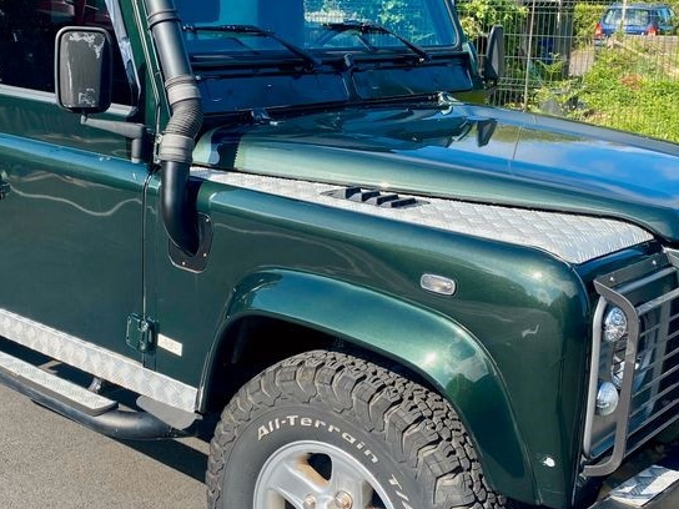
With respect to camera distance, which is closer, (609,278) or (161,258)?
(609,278)

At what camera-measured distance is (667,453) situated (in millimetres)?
3022

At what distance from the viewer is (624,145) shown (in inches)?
146

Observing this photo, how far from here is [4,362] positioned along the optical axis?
3.96 metres

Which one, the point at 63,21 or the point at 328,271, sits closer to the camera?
the point at 328,271

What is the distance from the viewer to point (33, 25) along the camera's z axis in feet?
12.0

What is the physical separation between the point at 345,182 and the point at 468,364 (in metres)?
0.74

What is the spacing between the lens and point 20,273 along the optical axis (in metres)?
3.79

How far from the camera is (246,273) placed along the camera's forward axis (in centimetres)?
308

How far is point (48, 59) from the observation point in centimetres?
362

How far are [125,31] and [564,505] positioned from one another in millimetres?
1934

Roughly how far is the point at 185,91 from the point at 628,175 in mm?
1335

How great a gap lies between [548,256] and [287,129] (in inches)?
45.9

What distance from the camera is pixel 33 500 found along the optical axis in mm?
4067

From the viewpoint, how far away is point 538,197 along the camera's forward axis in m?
2.97

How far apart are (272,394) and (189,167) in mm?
705

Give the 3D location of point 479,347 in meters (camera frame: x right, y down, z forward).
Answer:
(0.34, 0.23, 2.63)

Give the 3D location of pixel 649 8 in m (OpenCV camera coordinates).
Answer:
(3.56, -2.84, 12.48)

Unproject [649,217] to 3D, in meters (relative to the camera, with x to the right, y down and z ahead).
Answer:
(0.82, -0.10, 2.89)

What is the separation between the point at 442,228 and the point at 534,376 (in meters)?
0.47

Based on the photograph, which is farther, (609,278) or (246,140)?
(246,140)
